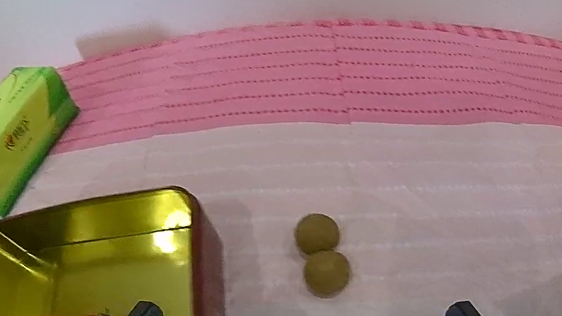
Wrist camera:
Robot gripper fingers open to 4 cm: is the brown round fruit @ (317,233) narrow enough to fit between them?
Yes
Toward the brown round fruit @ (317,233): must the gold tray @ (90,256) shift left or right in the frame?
Right
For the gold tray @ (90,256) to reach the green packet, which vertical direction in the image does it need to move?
Up
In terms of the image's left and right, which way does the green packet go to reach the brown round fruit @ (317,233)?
Right
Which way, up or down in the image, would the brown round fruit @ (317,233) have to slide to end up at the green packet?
Up
